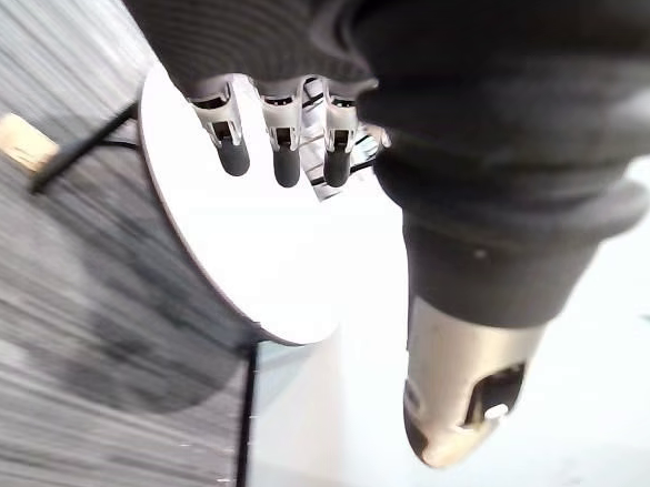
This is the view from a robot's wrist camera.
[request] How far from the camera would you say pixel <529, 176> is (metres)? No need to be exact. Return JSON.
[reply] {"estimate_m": 0.06}
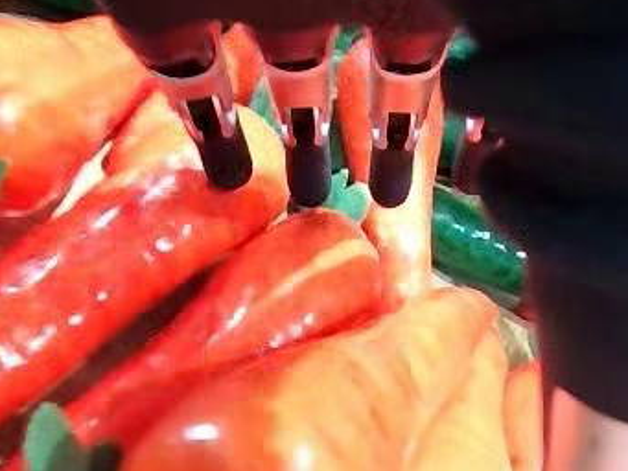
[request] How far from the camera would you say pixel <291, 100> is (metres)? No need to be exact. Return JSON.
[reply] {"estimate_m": 0.15}
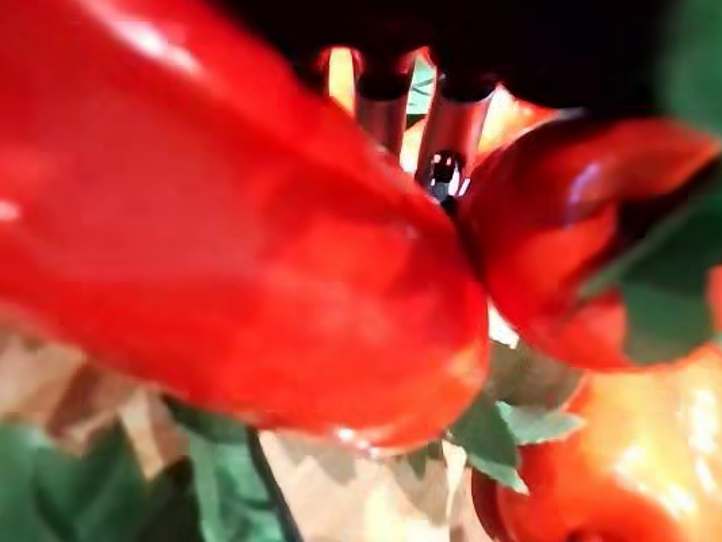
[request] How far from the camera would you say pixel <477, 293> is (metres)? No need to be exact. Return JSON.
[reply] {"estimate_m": 0.07}
